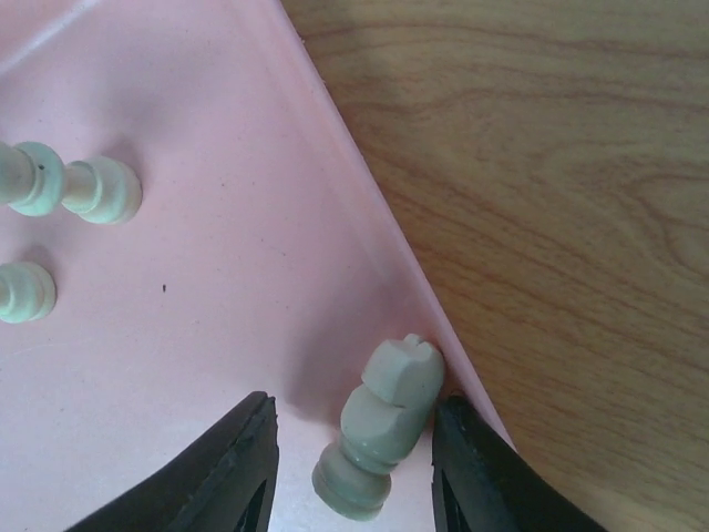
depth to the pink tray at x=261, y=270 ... 103 millimeters
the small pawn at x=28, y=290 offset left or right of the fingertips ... 85 millimeters left
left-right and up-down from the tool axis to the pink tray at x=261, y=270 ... 24 millimeters left, 26 millimeters up
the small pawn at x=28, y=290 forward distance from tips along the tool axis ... 23 millimeters
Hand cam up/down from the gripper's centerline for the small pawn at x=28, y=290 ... Up
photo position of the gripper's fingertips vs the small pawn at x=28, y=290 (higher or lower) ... Lower
